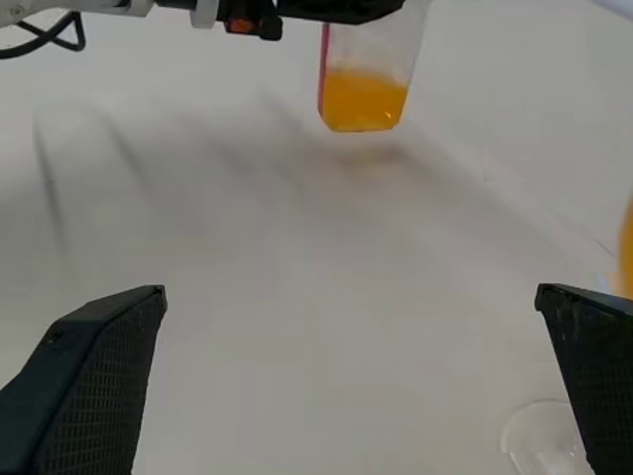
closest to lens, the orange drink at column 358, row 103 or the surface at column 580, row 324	the surface at column 580, row 324
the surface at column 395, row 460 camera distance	228 mm
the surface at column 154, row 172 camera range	371 mm
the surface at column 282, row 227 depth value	340 mm
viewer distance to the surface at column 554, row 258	342 mm
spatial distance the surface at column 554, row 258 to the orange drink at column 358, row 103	160 mm
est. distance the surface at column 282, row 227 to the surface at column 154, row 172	102 mm
